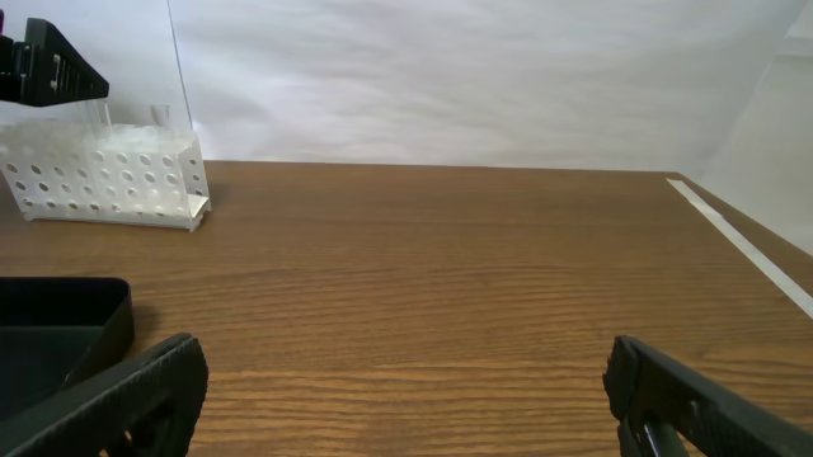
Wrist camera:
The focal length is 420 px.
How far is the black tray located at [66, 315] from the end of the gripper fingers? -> About 33.5 cm.
